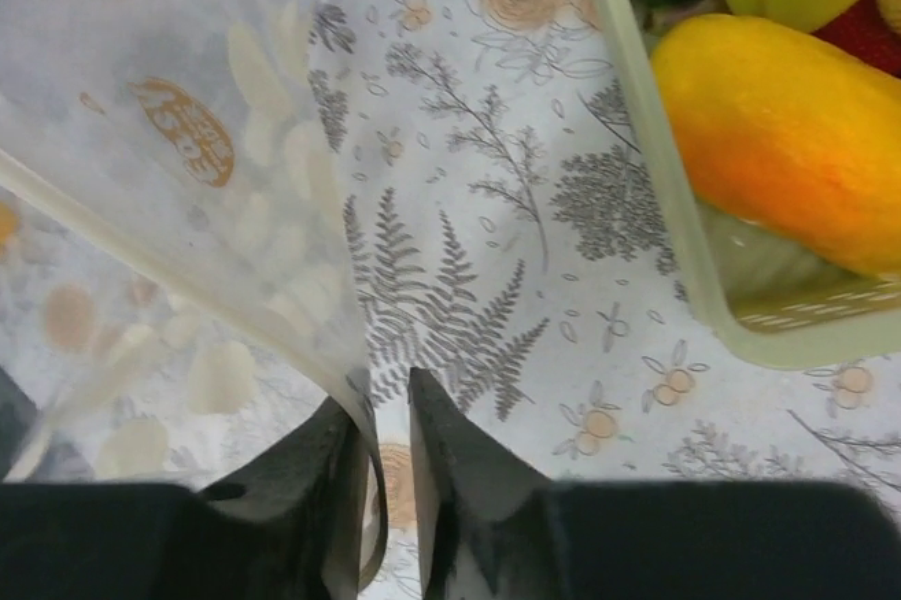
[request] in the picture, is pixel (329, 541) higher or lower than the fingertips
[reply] Pixel (329, 541) is lower in the picture.
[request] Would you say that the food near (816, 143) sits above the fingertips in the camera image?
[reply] Yes.
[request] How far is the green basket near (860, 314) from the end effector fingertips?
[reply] The gap is 12.9 cm.
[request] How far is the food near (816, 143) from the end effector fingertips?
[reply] The gap is 15.0 cm.
